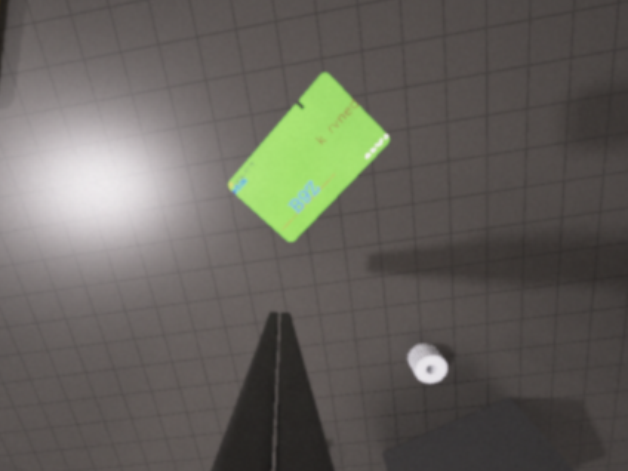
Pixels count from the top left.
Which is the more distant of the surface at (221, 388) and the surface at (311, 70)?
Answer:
surface at (221, 388)
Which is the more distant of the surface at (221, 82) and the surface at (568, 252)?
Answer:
surface at (568, 252)
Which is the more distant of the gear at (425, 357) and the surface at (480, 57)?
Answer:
gear at (425, 357)
